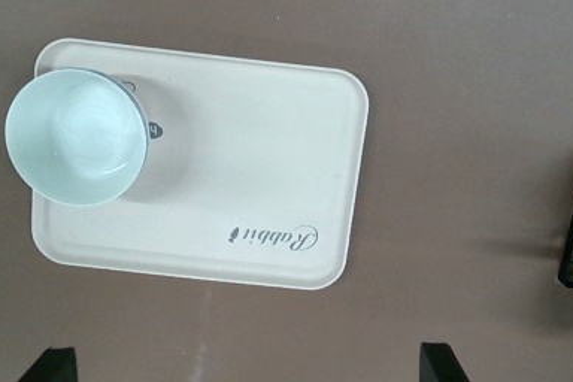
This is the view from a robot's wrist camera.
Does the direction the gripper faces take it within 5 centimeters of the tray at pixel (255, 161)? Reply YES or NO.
YES
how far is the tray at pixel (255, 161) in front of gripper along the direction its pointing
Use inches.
about 15.3 inches
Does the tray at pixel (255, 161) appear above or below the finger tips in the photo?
above
